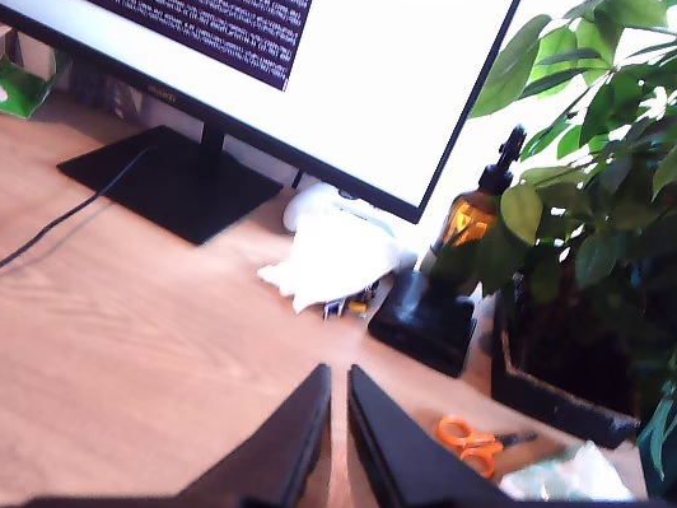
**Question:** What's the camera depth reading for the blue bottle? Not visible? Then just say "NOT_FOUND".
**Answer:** NOT_FOUND

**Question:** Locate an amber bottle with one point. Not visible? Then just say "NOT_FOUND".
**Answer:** <475, 222>

